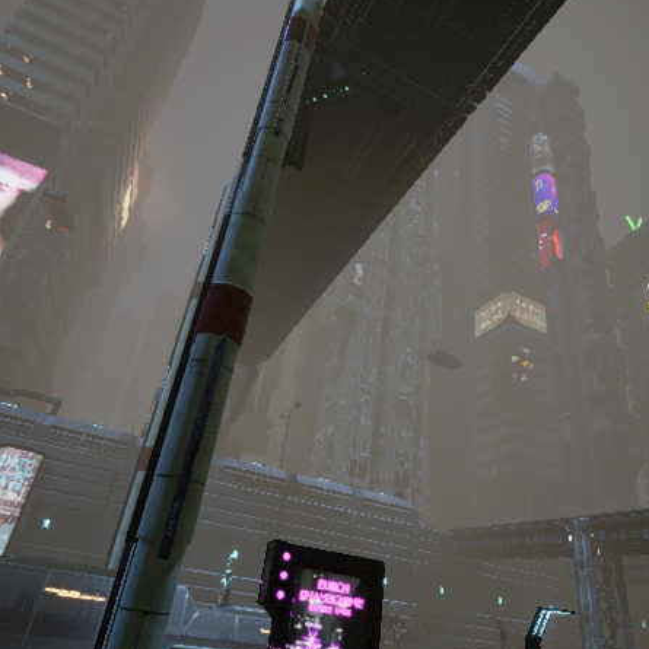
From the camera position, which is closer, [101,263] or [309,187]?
[309,187]

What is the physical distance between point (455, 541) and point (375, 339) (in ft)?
101

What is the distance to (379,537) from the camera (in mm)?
36437

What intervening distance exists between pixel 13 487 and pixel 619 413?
76800 mm

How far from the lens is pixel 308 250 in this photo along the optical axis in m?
23.1

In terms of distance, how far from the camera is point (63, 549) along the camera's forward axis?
28.1 meters

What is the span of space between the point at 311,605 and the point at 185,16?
9001cm

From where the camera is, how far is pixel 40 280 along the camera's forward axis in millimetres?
48630

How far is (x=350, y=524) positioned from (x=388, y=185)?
27541 mm

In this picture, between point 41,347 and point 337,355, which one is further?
point 337,355

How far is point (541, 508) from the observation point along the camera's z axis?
63.4 m

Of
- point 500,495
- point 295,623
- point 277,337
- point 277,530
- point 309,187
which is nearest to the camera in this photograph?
point 295,623

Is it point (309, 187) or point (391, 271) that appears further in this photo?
point (391, 271)

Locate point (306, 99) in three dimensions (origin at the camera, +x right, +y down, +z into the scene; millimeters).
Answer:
(-491, -6256, 13824)

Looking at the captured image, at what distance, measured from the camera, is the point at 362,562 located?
8.52 meters

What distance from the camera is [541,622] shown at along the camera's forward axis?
8.46 meters

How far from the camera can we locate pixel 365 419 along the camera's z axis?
57.3 m

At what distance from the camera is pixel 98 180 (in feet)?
186

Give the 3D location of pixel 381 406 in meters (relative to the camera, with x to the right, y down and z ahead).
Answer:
(7.56, 11.06, 61.13)

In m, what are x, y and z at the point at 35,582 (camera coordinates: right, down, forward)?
(-17.17, 15.41, 26.46)

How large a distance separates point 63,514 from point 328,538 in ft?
60.8

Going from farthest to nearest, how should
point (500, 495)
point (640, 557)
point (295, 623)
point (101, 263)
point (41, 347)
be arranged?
point (101, 263) > point (500, 495) > point (41, 347) > point (640, 557) > point (295, 623)

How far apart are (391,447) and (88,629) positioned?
4707cm
